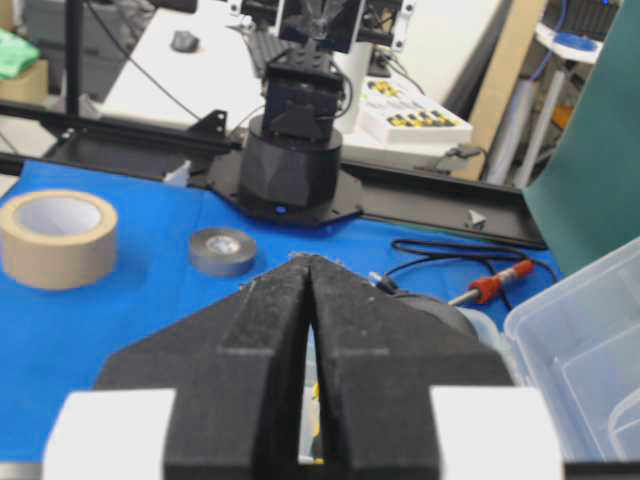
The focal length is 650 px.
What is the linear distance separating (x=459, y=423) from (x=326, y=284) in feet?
0.169

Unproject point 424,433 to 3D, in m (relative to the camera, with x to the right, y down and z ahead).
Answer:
(0.013, 0.022, 0.078)

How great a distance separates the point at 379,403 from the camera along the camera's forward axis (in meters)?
0.079

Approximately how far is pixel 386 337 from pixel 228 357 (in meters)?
0.024

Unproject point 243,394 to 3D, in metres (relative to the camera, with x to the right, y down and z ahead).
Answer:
(-0.009, 0.018, 0.079)

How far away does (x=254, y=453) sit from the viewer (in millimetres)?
77

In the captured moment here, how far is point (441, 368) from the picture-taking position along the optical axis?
85 millimetres

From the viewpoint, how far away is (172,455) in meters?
0.074

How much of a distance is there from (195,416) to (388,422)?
0.076 ft

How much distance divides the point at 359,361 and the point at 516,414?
0.069 feet

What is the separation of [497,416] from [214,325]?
4.4 centimetres

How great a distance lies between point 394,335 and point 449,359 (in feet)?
0.038

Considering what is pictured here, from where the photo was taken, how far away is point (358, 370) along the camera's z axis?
86 millimetres

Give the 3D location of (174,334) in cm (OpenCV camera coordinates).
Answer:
(-2.1, 1.2, 9.5)

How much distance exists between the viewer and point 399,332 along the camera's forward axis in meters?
0.098

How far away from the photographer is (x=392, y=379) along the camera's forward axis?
82mm

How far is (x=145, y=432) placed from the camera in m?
0.075

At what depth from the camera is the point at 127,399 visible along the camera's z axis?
0.254 feet
